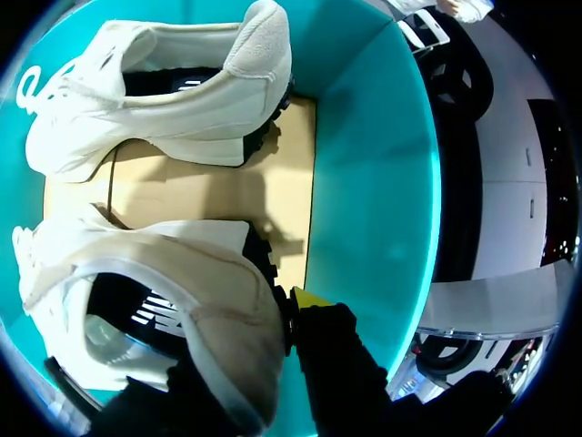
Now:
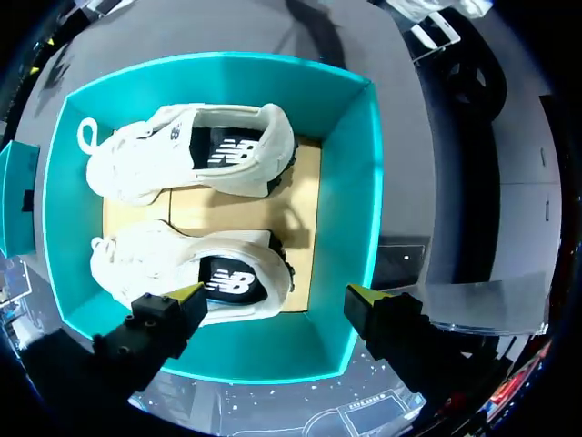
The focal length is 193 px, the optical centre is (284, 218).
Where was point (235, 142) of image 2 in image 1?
[201, 82]
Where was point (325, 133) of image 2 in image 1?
[325, 85]
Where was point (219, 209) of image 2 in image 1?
[173, 186]
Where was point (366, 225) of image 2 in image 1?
[418, 196]
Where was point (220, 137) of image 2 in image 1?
[181, 78]
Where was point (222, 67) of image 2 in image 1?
out of view
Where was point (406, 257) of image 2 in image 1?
hidden
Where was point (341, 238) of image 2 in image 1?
[362, 225]
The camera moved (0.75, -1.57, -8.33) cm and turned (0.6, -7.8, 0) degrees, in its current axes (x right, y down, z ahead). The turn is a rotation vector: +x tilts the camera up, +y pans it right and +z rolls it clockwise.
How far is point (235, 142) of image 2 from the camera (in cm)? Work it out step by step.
Match in image 1: (201, 82)
Lens distortion: too large to triangulate
Estimated depth ≈ 20.5 cm
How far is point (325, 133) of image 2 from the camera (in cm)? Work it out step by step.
Match in image 1: (325, 85)
Lens distortion: too large to triangulate
Estimated depth ≈ 24.4 cm
